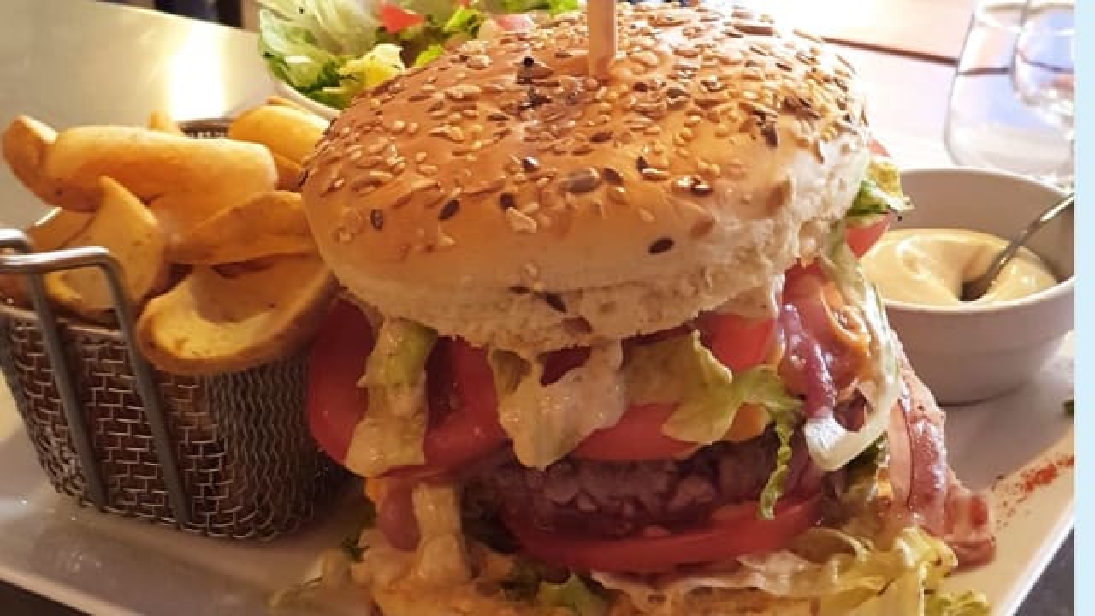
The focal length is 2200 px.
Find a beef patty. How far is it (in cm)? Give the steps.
Pixel: (628, 490)
Opposite edges: (464, 500), (799, 473)
Apparent span = sqrt((799 - 464)^2 + (500 - 473)^2) = 336 px
Real span: about 7.6 cm
Depth = focal length * real span / apparent span = 2200 * 7.6 / 336 = 49.8 cm
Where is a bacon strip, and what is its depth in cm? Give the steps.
Pixel: (935, 476)
Opposite edges: (902, 355), (972, 563)
Apparent span = sqrt((972 - 902)^2 + (563 - 355)^2) = 219 px
Real span: about 5.3 cm
Depth = focal length * real span / apparent span = 2200 * 5.3 / 219 = 53.2 cm
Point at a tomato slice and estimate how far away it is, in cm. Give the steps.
Pixel: (671, 546)
Opposite edges: (527, 553), (818, 519)
Apparent span = sqrt((818 - 527)^2 + (553 - 519)^2) = 293 px
Real span: about 6.5 cm
Depth = focal length * real span / apparent span = 2200 * 6.5 / 293 = 48.8 cm
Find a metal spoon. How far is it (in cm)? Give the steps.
Pixel: (1013, 248)
Opposite edges: (962, 300), (1075, 192)
Apparent span = sqrt((1075 - 962)^2 + (300 - 192)^2) = 156 px
Real span: about 4.3 cm
Depth = focal length * real span / apparent span = 2200 * 4.3 / 156 = 60.6 cm
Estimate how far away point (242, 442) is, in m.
0.55
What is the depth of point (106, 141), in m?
0.54
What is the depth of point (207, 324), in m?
0.52
